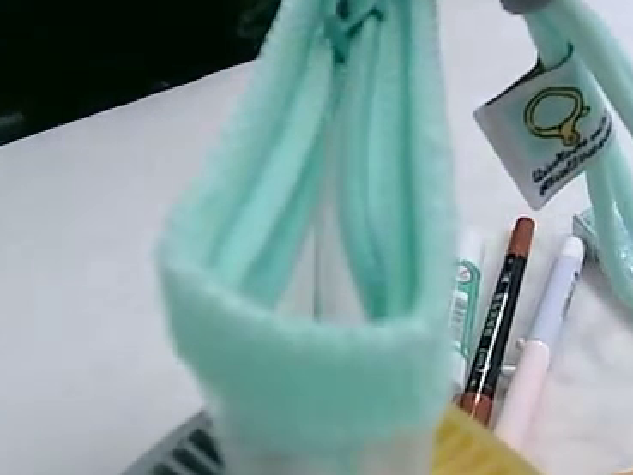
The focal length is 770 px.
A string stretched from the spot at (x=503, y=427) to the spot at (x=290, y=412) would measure 17.8 cm.
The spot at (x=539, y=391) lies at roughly 28.5 cm from the camera.
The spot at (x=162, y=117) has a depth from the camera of 47.3 cm.
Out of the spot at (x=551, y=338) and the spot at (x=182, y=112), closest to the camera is the spot at (x=551, y=338).
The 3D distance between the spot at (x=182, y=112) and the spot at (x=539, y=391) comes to 28.3 cm.
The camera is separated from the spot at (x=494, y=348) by 29.9 cm.
